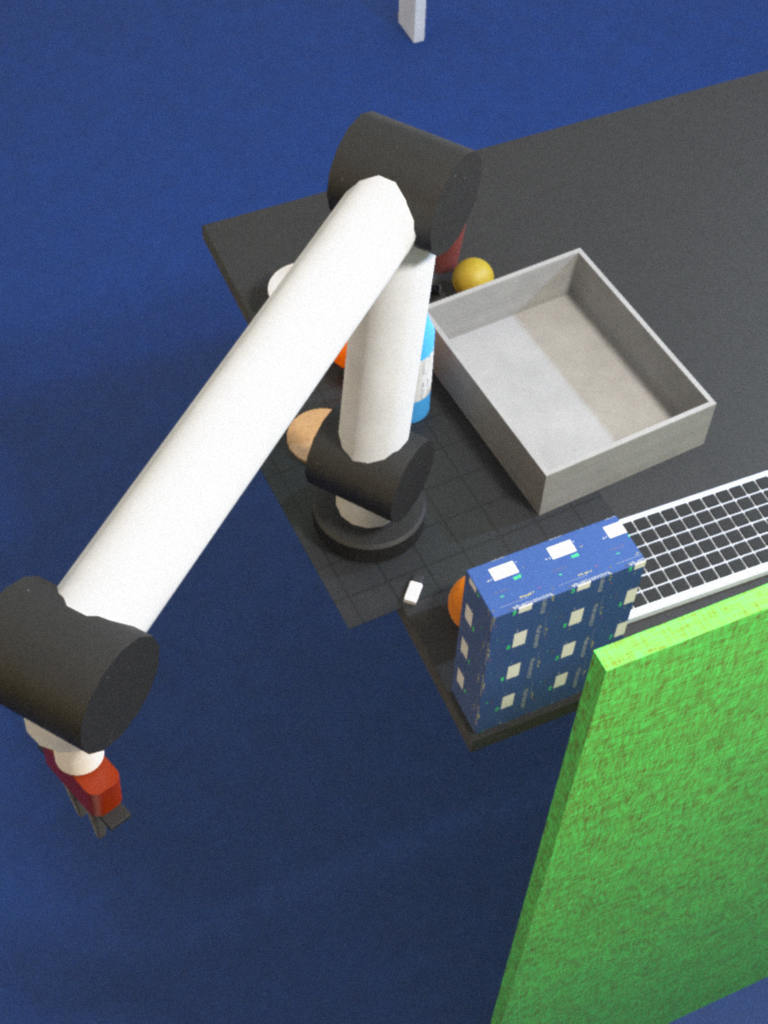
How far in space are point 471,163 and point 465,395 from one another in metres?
0.494

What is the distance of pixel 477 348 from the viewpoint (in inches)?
73.84

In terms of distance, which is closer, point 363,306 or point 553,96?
point 363,306

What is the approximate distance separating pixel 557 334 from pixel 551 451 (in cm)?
20.3

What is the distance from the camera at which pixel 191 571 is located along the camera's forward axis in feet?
9.074

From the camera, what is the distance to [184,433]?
118.4cm

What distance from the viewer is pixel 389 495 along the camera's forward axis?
5.131ft

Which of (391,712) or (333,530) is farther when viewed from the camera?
(391,712)

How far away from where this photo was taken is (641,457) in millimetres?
1736

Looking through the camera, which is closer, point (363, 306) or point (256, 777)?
point (363, 306)

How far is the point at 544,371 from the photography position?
6.082 ft

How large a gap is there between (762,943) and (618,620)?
87.8 centimetres

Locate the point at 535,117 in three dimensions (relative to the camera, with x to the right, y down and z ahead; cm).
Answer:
(39.0, -101.5, 361.7)

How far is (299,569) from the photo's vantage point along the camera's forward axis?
2774 mm

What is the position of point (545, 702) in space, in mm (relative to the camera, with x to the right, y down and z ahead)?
(179, 211, 1554)

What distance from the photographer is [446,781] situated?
2.512m

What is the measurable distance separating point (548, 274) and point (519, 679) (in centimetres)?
64.4
